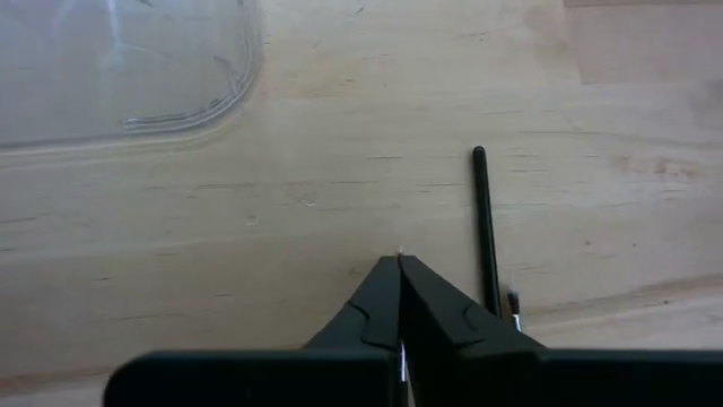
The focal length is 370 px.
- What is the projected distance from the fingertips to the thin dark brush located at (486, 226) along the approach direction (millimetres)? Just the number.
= 7
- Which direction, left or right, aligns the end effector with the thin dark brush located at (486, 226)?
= right
